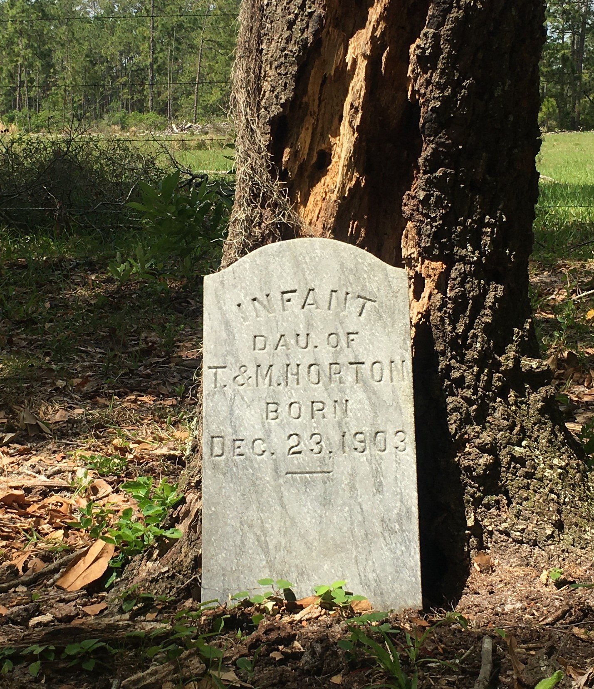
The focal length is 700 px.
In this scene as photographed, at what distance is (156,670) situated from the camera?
2.14 m

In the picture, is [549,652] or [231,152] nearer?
[549,652]

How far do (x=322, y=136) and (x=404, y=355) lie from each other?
97 cm

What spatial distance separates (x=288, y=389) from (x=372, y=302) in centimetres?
45

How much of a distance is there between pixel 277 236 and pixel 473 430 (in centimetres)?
112

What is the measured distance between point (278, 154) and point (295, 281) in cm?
64

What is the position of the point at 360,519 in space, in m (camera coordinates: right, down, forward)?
(0.24, 0.65, 2.60)

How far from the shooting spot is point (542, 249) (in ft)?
23.3

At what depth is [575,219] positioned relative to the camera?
814 centimetres

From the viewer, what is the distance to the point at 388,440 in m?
2.60

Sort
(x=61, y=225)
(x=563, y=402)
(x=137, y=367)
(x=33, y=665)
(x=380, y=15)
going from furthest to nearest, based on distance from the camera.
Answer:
1. (x=61, y=225)
2. (x=137, y=367)
3. (x=563, y=402)
4. (x=380, y=15)
5. (x=33, y=665)

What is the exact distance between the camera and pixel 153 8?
26484mm

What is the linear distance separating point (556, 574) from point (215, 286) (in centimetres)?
166

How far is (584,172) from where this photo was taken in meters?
15.0

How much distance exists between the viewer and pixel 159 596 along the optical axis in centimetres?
264

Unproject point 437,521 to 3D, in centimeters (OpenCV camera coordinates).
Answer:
(56, 71, 281)

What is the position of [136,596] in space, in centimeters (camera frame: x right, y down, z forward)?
(-61, 95, 267)

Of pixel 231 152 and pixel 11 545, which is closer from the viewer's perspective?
pixel 11 545

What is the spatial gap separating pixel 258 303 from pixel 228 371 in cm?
28

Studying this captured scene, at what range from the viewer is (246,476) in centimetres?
260

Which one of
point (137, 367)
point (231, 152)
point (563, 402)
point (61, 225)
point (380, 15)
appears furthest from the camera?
point (231, 152)

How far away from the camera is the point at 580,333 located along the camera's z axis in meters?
5.18

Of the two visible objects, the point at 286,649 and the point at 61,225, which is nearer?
the point at 286,649
